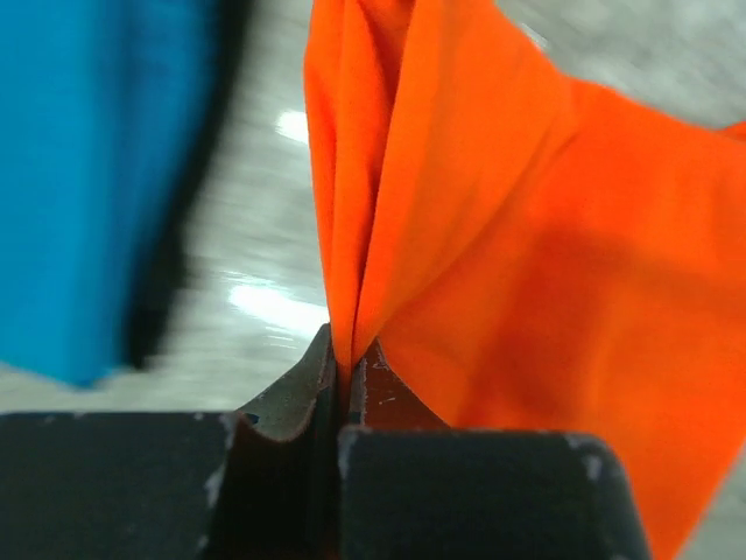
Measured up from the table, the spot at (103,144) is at 4.7 centimeters.
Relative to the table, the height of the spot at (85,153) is 4.8 centimeters.
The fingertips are 8.1 centimeters off the table.
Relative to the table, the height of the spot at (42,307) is 4.8 centimeters.
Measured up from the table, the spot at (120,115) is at 4.4 centimeters.
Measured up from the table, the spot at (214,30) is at 1.9 centimeters.
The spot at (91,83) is 5.2 centimeters above the table.
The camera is 22.4 centimeters above the table.
